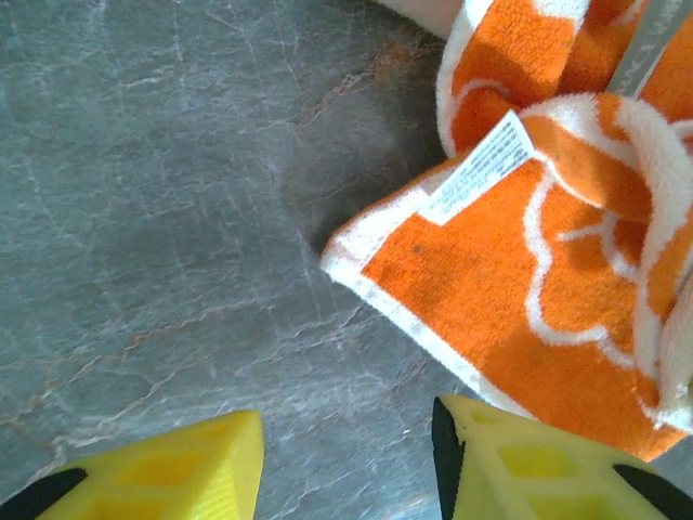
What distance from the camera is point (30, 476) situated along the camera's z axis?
12.1 cm

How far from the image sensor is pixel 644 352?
5.90 inches

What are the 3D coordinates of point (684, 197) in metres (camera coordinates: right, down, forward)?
(0.098, -0.018, 0.120)

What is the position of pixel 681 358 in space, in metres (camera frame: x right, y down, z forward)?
(0.114, 0.032, 0.141)

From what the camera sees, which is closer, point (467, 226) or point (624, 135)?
point (624, 135)

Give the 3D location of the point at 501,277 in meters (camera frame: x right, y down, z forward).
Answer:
(0.060, 0.006, 0.158)

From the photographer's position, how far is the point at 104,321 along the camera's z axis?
0.120 meters

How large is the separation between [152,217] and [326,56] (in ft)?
0.227

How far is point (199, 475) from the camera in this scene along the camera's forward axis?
6.6 centimetres

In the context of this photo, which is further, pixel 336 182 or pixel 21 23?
pixel 336 182

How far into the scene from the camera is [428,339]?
0.156 m

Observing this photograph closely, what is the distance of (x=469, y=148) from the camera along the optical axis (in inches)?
4.77

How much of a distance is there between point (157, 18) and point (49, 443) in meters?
0.121

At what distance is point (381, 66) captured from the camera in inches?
5.24

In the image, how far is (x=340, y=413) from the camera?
15.3 cm

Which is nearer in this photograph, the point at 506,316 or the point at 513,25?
the point at 513,25

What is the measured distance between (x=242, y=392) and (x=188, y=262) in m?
0.046

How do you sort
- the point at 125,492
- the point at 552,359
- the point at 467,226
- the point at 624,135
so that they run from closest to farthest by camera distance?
1. the point at 125,492
2. the point at 624,135
3. the point at 467,226
4. the point at 552,359

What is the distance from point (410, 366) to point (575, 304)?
0.071 meters

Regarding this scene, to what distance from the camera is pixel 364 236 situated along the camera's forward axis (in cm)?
13.5

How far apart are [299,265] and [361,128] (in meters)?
0.048

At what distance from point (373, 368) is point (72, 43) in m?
0.131

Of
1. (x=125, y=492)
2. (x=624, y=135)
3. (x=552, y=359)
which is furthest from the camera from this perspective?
(x=552, y=359)
